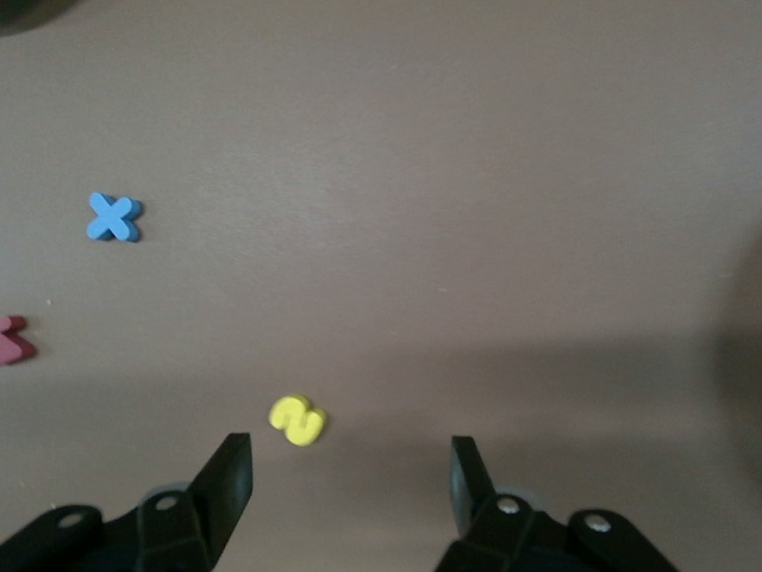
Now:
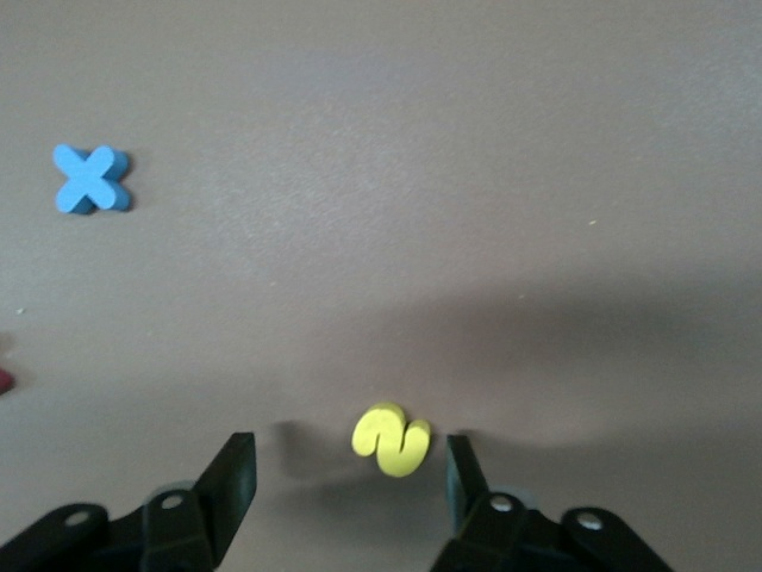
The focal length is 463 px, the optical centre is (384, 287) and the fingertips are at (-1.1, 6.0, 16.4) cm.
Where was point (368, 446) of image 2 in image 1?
[280, 422]
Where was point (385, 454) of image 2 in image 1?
[291, 429]
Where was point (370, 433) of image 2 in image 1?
[282, 413]
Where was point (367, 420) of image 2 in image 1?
[281, 404]
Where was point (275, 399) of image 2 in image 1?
[223, 384]
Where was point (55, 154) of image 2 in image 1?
[90, 198]
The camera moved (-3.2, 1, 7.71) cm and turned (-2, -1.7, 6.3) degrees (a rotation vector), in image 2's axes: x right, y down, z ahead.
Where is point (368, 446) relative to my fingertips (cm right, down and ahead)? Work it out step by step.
In image 1: (280, 422)
Lens distortion: small
Corrected for the turn = (280, 422) rotated by (2, 1.7, -6.3) degrees = (310, 414)
Parallax in x = 310 - 368 = -58 px
Pixels from centre = 310 - 384 = -74 px
Depth = (focal length * move right - pixels from centre * move ahead) / parallax = (463 * (-3.2) - (-74) * 7.71) / (-58) = (-1481.6 - (-570.54)) / (-58) = -911.06 / (-58) = 15.7 cm
Right of the camera = (x - centre x) * depth / focal length = (368 - 384) * 15.7 / 463 = -0.5 cm
Down from the camera = (y - centre y) * depth / focal length = (446 - 287) * 15.7 / 463 = 5.4 cm
Offset = (right, down, depth) - fingertips = (-0.5, 5.4, 15.7) - (-1.1, 6.0, 16.4) = (0.6, -0.6, -0.7) cm
Between the fingers? yes
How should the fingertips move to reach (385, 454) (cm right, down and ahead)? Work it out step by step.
In image 1: (291, 429)
Lens distortion: small
Corrected for the turn = (291, 429) rotated by (2, 1.7, -6.3) degrees = (321, 419)
Parallax in x = 321 - 385 = -64 px
Pixels from centre = 321 - 384 = -63 px
Depth = (focal length * move right - pixels from centre * move ahead) / parallax = (463 * (-3.2) - (-63) * 7.71) / (-64) = (-1481.6 - (-485.73)) / (-64) = -995.87 / (-64) = 15.6 cm
Right of the camera = (x - centre x) * depth / focal length = (385 - 384) * 15.6 / 463 = 0.0 cm
Down from the camera = (y - centre y) * depth / focal length = (454 - 287) * 15.6 / 463 = 5.6 cm
Offset = (right, down, depth) - fingertips = (0.0, 5.6, 15.6) - (-1.1, 6.0, 16.4) = (1.1, -0.4, -0.8) cm
Between the fingers? yes
